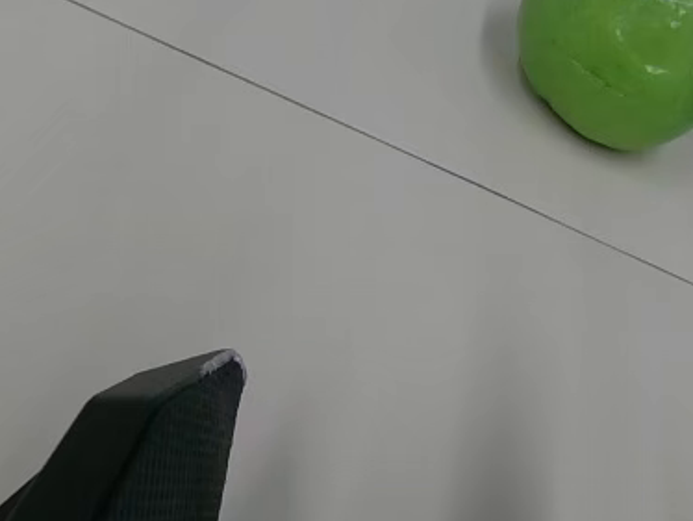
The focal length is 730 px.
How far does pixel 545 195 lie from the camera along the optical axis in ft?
0.807

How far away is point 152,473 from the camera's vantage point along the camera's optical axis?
0.236 feet

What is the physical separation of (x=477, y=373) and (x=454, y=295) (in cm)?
2.5

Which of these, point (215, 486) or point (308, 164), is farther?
point (308, 164)

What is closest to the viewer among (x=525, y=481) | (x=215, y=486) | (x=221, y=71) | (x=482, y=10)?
(x=215, y=486)

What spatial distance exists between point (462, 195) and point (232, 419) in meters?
0.146

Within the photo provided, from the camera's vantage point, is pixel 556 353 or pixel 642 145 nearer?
pixel 556 353

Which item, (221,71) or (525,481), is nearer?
(525,481)

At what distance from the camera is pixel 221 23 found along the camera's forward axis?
0.789 ft

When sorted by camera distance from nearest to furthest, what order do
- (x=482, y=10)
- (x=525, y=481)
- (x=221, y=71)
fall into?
(x=525, y=481), (x=221, y=71), (x=482, y=10)

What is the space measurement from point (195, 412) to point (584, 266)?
0.175m

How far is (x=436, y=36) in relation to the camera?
28.2 cm

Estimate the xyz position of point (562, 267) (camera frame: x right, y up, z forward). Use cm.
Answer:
(6.9, -0.2, 22.6)

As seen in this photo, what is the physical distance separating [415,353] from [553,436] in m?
0.042

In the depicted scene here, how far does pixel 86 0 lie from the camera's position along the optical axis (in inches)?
8.90

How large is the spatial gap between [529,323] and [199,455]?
0.137m

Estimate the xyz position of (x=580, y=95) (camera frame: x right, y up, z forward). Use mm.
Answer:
(83, 59, 252)

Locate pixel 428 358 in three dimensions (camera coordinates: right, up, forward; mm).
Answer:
(21, -25, 182)

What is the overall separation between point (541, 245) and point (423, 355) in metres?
0.070

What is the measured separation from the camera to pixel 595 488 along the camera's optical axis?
173mm

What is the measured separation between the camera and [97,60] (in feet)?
0.699

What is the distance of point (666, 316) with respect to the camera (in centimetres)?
22.9

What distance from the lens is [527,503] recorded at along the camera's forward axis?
0.165 metres
